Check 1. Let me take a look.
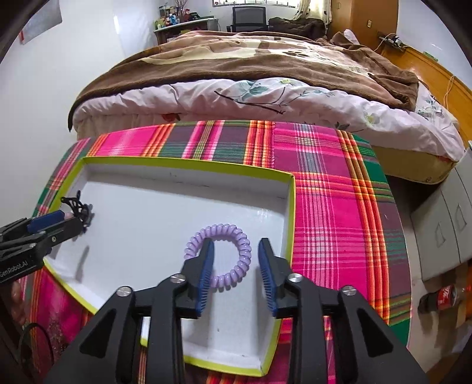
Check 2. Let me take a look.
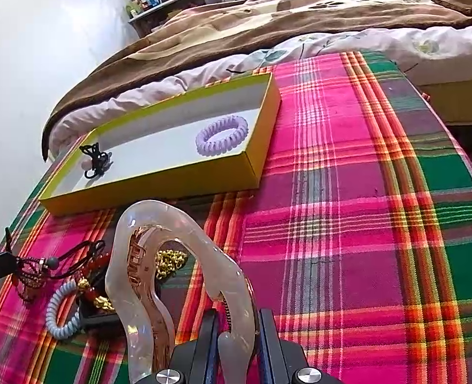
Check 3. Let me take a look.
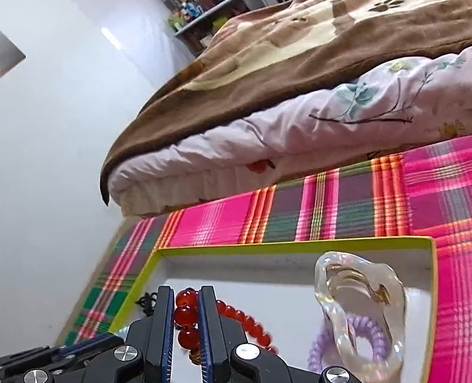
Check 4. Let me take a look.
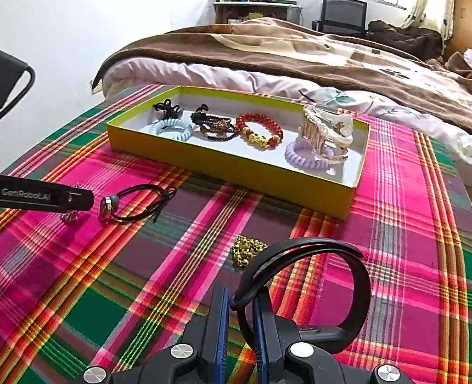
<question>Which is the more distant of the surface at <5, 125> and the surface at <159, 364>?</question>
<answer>surface at <5, 125></answer>
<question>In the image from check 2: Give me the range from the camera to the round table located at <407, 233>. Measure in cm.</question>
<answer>15.4</answer>
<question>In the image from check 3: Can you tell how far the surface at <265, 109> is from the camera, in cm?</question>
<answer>62.1</answer>
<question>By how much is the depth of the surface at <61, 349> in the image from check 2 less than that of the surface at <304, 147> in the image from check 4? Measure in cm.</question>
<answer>12.7</answer>
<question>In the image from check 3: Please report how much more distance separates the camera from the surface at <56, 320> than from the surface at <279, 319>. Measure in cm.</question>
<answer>92.0</answer>
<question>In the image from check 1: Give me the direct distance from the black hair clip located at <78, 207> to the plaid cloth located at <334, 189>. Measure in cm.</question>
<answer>29.0</answer>
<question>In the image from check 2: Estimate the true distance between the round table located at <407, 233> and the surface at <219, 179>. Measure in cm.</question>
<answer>13.8</answer>
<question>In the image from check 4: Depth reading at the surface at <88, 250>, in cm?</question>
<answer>19.7</answer>
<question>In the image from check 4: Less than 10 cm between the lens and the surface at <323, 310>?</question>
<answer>No.</answer>
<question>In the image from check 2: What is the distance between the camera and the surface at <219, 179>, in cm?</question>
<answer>22.8</answer>
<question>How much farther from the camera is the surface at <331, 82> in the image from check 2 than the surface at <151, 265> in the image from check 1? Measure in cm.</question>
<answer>18.0</answer>
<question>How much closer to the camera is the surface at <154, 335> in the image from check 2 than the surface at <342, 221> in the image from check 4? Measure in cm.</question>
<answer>12.4</answer>
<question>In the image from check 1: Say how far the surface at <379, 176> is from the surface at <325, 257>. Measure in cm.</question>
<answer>14.1</answer>
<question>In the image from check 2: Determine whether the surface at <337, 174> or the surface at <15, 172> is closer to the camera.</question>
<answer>surface at <337, 174></answer>
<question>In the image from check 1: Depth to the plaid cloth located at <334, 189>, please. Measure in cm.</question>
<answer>17.3</answer>
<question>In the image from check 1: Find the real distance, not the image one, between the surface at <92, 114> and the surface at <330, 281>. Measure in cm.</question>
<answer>81.3</answer>
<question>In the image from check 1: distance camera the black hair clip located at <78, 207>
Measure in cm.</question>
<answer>15.4</answer>
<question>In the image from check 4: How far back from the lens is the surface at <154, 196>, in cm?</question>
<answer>25.0</answer>
